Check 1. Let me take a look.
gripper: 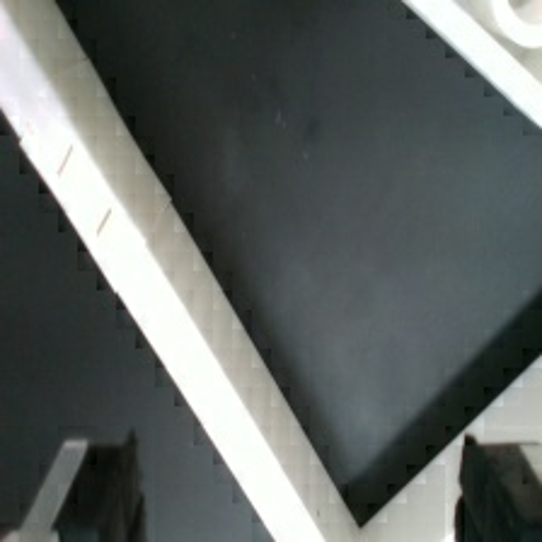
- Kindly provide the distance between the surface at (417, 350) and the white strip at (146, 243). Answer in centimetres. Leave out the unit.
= 13.0
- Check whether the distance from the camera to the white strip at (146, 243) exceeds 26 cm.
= no
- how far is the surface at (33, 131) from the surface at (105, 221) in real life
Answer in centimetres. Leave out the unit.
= 3.3
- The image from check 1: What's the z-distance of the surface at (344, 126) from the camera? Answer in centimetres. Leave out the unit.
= 16.6
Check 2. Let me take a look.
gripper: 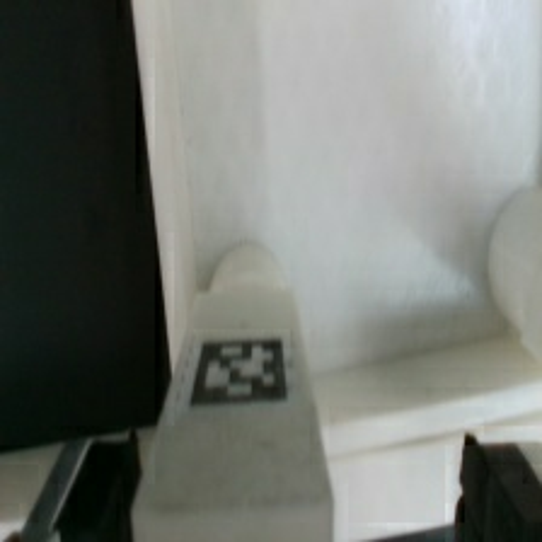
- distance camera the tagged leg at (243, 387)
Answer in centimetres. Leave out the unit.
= 8.4
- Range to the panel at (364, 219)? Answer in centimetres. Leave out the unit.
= 15.3
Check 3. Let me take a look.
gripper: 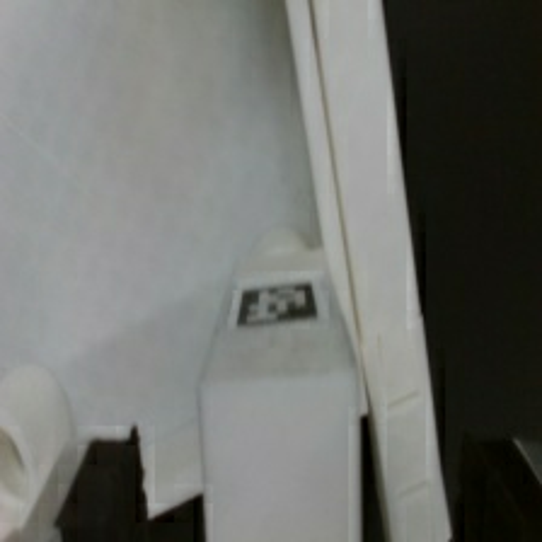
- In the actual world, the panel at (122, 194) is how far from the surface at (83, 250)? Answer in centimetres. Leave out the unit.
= 2.1
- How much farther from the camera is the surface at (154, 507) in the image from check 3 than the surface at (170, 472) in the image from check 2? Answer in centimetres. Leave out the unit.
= 7.6
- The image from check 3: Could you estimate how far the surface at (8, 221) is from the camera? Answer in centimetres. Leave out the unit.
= 15.7
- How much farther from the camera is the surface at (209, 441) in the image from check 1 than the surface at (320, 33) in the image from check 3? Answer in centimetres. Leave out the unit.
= 9.8
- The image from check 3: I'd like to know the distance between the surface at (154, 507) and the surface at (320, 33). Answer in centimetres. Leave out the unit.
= 11.1
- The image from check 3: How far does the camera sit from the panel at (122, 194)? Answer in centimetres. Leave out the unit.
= 15.4
